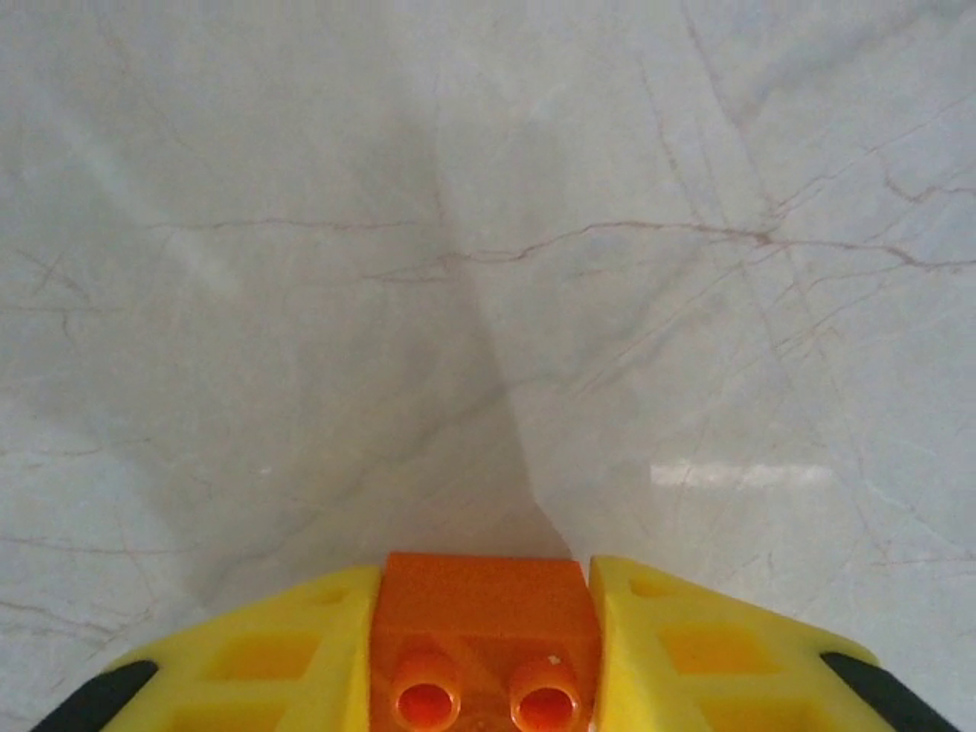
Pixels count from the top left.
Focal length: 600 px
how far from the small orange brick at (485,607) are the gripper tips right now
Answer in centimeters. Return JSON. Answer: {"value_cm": 0.8}
